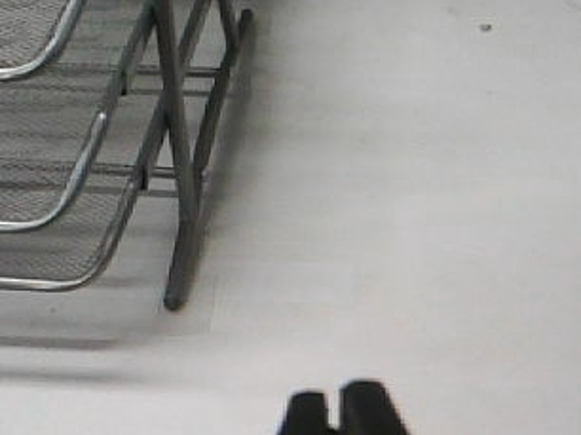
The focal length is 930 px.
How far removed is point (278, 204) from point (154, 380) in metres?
0.14

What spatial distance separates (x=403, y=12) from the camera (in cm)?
68.7

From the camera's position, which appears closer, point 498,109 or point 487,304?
point 487,304

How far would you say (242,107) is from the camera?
2.041 feet

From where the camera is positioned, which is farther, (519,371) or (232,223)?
(232,223)

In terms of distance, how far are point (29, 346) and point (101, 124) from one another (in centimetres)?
14.1

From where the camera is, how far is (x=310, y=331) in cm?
48.7

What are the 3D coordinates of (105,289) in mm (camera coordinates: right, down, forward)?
(-101, 39, 516)

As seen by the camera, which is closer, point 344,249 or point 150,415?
point 150,415

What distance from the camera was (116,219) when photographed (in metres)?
0.46

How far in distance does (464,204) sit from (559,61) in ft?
0.52

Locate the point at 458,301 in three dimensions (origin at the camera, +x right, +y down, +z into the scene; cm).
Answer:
(8.9, 4.4, 49.4)

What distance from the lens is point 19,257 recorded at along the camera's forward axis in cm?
52.9

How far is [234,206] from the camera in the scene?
21.92 inches

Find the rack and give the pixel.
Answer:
(177, 132)

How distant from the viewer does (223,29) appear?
674 millimetres

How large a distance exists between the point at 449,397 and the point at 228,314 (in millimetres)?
124

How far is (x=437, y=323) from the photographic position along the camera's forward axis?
0.48 metres
